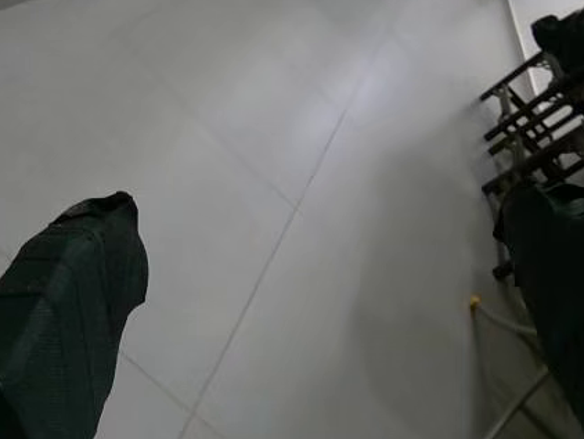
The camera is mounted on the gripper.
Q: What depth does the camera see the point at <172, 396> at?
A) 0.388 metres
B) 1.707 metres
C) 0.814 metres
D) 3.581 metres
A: C
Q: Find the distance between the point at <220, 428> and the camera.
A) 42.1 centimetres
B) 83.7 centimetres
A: B
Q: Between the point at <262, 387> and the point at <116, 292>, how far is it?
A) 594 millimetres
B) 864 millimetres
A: B
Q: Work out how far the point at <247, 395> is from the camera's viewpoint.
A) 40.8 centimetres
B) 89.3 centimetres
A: B
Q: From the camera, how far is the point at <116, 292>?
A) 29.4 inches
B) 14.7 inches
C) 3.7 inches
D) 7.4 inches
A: C
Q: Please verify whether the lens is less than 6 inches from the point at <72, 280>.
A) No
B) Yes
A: B
